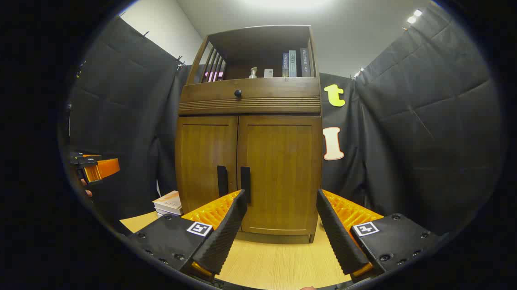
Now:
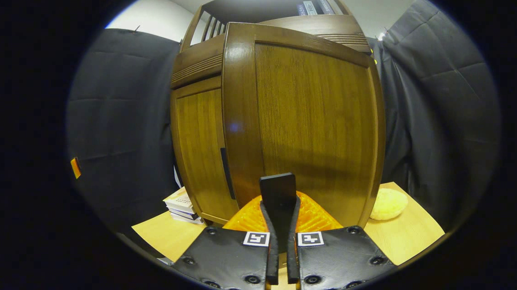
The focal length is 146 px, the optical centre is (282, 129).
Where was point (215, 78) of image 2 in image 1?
[215, 118]
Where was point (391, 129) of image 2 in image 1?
[350, 159]
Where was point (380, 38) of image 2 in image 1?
[353, 78]
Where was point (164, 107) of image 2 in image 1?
[155, 120]
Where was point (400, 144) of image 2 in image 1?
[357, 172]
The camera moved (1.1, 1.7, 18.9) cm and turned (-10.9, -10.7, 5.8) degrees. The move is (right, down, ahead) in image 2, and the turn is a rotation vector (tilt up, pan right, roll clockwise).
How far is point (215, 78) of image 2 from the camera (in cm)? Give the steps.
In image 1: (215, 118)
Lens distortion: too large to triangulate
Depth by eye ~ 30.9 cm
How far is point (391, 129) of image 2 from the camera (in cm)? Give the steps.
In image 1: (350, 159)
Lens distortion: too large to triangulate
Depth by eye ~ 90.7 cm
